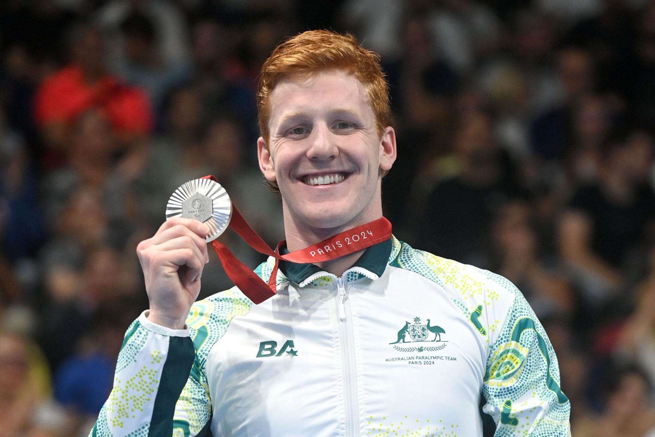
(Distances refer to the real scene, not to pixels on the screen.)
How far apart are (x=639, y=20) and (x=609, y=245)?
2746 mm

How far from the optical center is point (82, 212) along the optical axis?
42.2 feet

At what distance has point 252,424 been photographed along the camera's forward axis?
192 inches

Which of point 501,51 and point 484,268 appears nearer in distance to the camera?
point 484,268

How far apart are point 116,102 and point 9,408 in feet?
12.2

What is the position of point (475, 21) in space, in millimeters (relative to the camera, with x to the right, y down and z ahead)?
(1347, -1798, 15406)

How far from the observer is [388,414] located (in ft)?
15.6

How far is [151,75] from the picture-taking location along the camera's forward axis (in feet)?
48.0

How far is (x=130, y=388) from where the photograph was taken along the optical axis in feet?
14.9

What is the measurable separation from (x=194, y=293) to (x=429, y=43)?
1031 cm

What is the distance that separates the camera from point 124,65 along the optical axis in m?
14.6

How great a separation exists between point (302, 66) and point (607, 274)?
295 inches

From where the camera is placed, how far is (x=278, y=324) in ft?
16.9

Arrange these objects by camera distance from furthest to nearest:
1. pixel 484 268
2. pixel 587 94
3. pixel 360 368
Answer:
pixel 587 94 > pixel 484 268 > pixel 360 368

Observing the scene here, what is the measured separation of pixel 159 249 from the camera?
4.50m

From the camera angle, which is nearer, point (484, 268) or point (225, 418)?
point (225, 418)

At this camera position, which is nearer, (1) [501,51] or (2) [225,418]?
(2) [225,418]

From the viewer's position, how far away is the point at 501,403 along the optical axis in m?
4.88

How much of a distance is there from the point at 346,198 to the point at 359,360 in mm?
528

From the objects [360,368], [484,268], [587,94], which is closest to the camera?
[360,368]

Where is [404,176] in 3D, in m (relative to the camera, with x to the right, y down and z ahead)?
(0.58, -0.32, 12.77)

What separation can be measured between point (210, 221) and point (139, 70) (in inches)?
395

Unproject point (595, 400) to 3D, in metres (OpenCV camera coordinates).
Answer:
(1.75, 1.19, 11.02)
